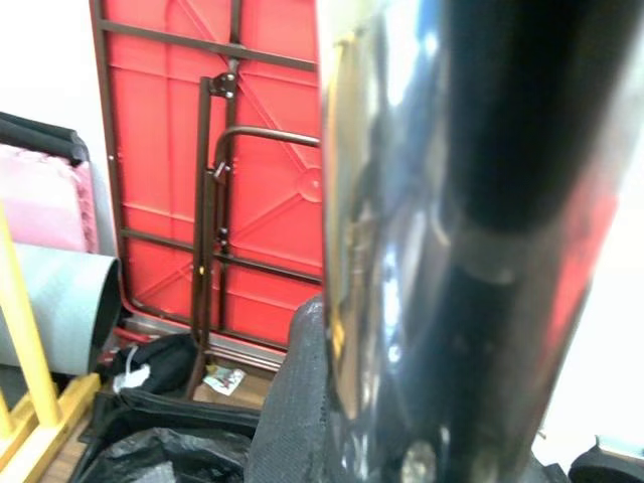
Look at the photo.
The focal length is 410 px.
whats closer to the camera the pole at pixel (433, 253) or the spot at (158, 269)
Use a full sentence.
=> Comparing how far the pole at pixel (433, 253) and the spot at (158, 269) are from the camera, the nearer is the pole at pixel (433, 253).
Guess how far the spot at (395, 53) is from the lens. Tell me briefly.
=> The spot at (395, 53) is at a depth of 6.8cm.
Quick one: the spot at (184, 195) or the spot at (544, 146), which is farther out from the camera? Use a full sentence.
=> Comparing the spot at (544, 146) with the spot at (184, 195), the object at greater depth is the spot at (184, 195).
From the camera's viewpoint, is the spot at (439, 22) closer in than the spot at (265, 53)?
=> Yep
